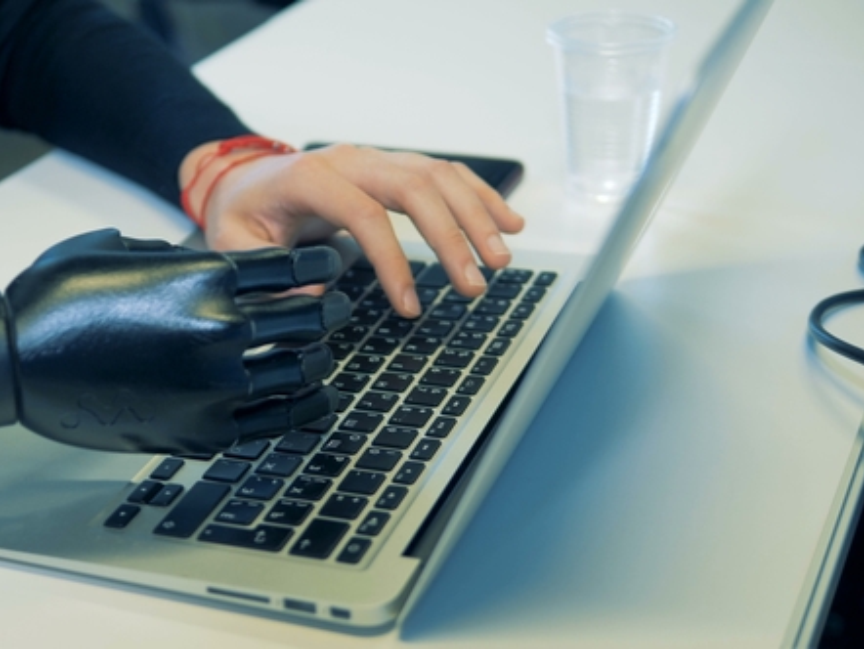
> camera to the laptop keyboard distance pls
About 76.7 cm.
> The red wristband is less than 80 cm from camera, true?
No
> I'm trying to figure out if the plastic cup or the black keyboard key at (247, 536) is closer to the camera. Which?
It looks like the black keyboard key is nearer.
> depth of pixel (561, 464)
It's about 76.7 cm away.
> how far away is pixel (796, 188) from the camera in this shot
Maybe 98.4 cm.
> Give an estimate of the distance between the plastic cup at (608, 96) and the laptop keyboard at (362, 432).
Best guess: 32.1 cm.
